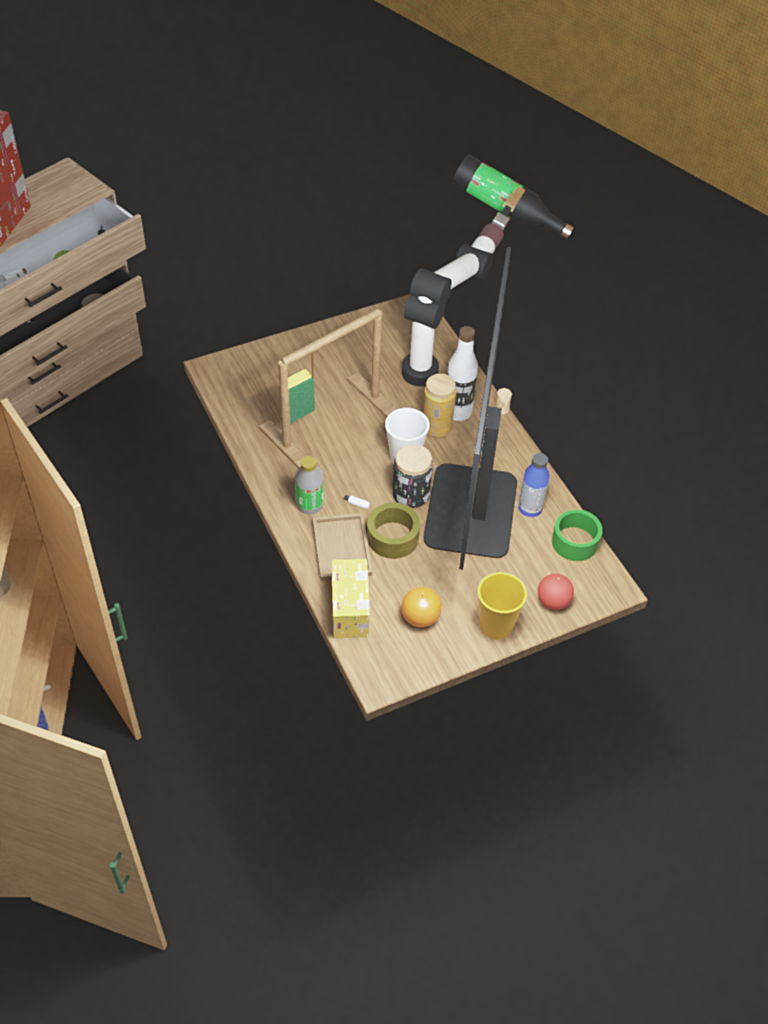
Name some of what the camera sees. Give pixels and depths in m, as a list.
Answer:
- sponge [301,395]: 2.465 m
- jar [439,404]: 2.501 m

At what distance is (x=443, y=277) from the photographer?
2510 millimetres

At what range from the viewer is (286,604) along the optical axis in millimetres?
3384

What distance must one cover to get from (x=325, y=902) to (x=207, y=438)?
149.7cm

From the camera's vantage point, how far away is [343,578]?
7.417 ft

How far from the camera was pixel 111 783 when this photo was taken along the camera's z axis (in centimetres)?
212.6

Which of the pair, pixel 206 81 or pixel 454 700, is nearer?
pixel 454 700

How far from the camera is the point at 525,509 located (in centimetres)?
244.6

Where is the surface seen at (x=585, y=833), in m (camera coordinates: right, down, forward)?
(0.493, 0.786, 2.996)

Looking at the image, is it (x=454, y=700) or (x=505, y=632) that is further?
(x=454, y=700)

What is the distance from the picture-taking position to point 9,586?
9.210 feet

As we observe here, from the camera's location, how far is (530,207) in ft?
9.363

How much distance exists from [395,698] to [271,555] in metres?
1.352

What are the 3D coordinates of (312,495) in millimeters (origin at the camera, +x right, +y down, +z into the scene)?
(-140, -32, 2402)

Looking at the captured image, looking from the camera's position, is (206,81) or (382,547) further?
(206,81)

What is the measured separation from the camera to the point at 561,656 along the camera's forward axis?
330.7 cm

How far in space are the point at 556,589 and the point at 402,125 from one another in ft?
9.891

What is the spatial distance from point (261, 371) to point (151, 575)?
965mm
